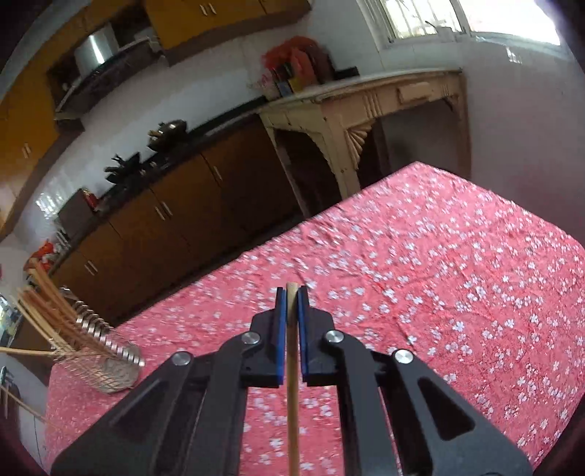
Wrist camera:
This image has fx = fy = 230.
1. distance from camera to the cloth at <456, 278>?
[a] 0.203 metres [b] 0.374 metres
a
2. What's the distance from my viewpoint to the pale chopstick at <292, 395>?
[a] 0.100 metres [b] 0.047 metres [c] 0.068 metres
a
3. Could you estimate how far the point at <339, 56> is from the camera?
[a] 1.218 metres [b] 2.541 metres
a
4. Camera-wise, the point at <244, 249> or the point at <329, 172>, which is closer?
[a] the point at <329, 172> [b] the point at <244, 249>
a
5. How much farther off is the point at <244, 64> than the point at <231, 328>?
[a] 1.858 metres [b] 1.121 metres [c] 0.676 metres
b
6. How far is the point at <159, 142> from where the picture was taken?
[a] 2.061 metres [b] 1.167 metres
b
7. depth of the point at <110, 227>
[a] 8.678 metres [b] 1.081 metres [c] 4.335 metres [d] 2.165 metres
b
